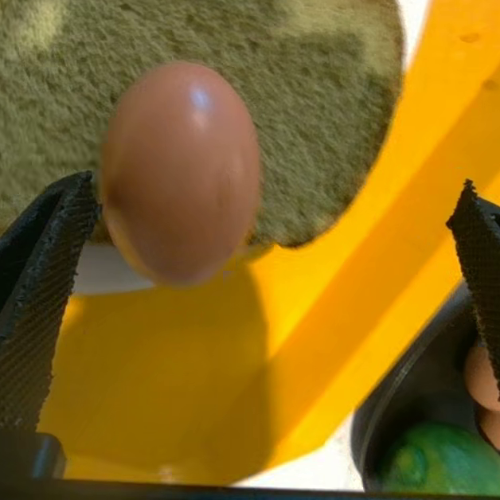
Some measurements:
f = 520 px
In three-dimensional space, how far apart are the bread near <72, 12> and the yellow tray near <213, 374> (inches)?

6.5

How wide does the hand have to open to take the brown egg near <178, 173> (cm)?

4.0

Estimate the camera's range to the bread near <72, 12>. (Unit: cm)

12.7

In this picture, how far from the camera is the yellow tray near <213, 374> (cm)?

23.6

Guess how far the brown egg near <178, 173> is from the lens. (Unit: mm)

119

